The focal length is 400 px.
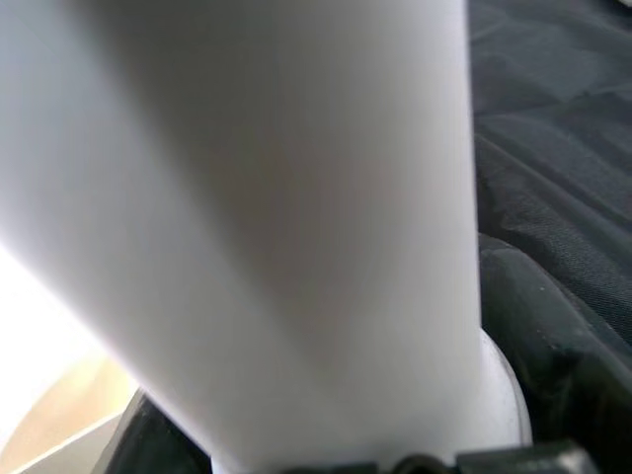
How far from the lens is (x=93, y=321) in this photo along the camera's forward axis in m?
0.060

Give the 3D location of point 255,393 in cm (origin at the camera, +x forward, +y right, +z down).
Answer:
(6.4, -1.0, 2.6)

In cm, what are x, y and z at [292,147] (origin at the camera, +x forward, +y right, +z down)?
(5.0, -0.3, -1.1)

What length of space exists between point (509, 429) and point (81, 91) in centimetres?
7.5

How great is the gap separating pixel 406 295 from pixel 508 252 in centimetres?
2.7

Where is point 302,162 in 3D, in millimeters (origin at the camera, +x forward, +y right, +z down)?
(50, -2, -9)

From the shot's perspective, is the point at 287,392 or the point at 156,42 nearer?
the point at 156,42

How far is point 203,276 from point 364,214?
0.078 ft

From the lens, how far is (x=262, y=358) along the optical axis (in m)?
0.061

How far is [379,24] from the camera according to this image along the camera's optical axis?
45 mm

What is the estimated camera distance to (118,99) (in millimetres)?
46

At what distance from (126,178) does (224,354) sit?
2.9 centimetres

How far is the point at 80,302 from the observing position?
2.30 inches

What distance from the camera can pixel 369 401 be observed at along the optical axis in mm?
67

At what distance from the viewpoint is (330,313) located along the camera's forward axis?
5.9cm

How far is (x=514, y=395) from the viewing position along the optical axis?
63mm

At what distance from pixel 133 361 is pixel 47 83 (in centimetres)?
4.3

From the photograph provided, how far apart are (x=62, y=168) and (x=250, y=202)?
2.3cm

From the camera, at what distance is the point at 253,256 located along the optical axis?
0.054 m
